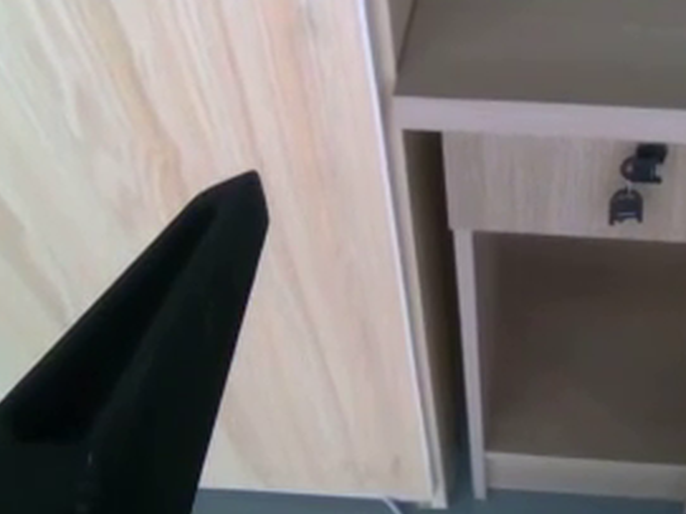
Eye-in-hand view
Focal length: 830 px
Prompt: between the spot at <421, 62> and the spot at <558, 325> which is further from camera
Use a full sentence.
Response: Of the spot at <421, 62> and the spot at <558, 325>, the one farther from the camera is the spot at <558, 325>.

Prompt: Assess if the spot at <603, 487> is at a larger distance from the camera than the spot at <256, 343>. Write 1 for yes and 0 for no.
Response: 1

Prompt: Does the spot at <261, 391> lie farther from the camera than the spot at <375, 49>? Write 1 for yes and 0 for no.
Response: 1

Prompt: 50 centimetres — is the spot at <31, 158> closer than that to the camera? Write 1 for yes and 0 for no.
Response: 0

